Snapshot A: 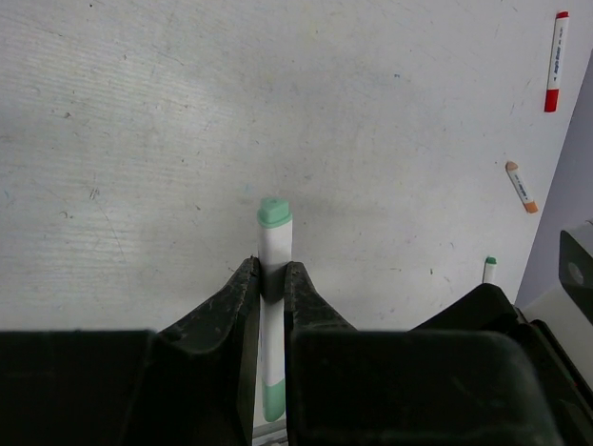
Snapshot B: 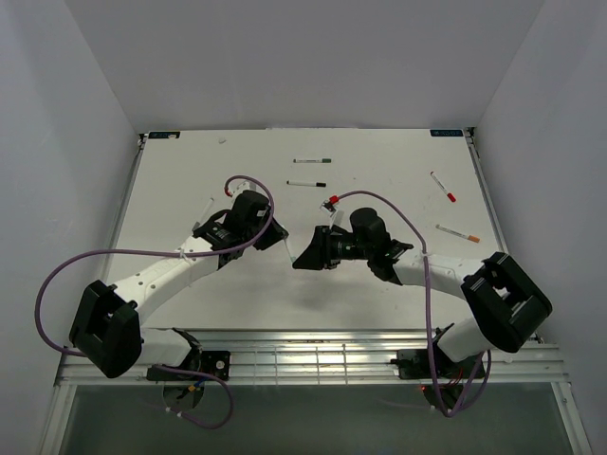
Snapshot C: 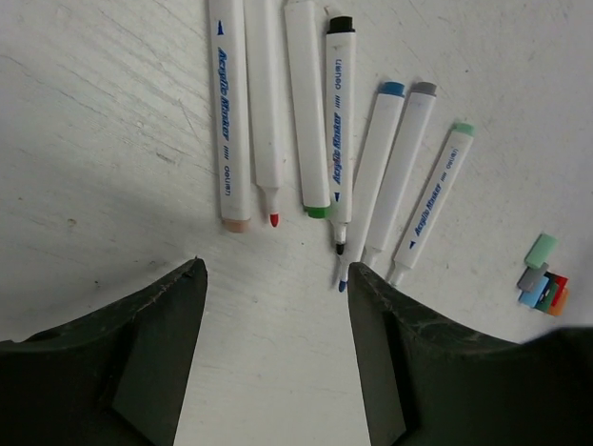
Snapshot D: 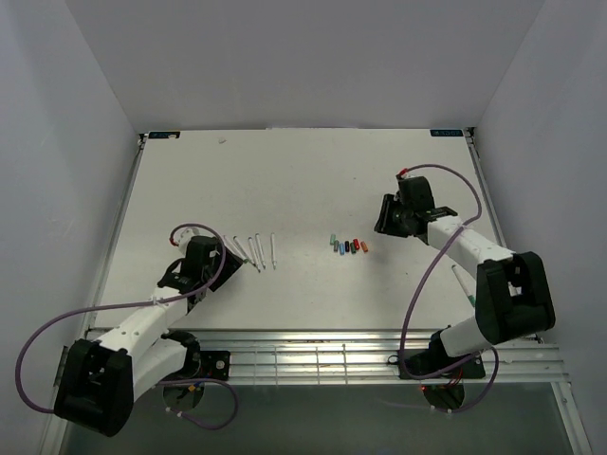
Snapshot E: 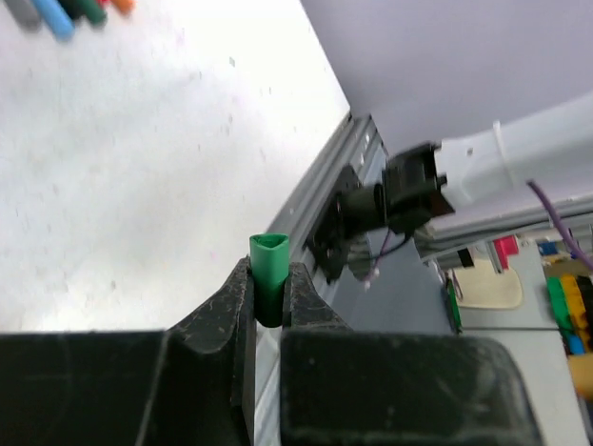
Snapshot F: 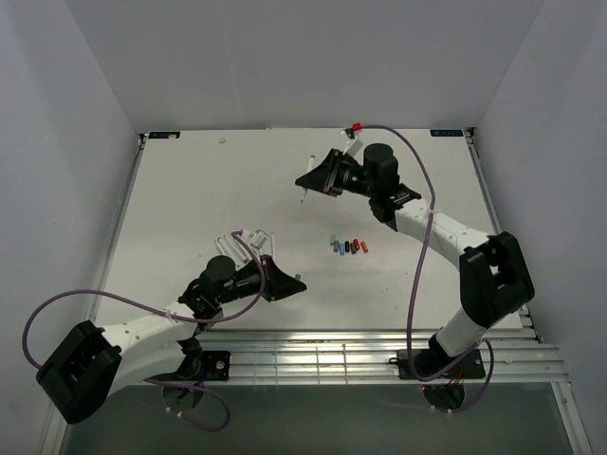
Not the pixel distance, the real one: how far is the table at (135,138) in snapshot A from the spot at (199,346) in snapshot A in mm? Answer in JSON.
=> {"answer_mm": 191}
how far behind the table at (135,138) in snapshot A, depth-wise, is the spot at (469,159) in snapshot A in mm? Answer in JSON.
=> {"answer_mm": 219}
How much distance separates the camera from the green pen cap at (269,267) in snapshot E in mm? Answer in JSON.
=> {"answer_mm": 116}
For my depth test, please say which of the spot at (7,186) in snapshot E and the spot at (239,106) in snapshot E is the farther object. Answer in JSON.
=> {"answer": "spot at (239,106) in snapshot E"}
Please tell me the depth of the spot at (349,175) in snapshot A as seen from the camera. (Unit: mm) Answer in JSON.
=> {"answer_mm": 337}
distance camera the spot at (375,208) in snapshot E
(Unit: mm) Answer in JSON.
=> {"answer_mm": 464}
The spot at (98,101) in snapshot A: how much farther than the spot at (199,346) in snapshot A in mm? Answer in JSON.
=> {"answer_mm": 140}
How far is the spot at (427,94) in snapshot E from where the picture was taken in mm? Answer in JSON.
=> {"answer_mm": 669}
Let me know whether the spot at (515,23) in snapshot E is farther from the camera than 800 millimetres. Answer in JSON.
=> {"answer": false}
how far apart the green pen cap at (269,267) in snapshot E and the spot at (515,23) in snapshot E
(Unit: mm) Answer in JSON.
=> {"answer_mm": 649}
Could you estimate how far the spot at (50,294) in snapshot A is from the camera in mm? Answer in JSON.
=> {"answer_mm": 217}
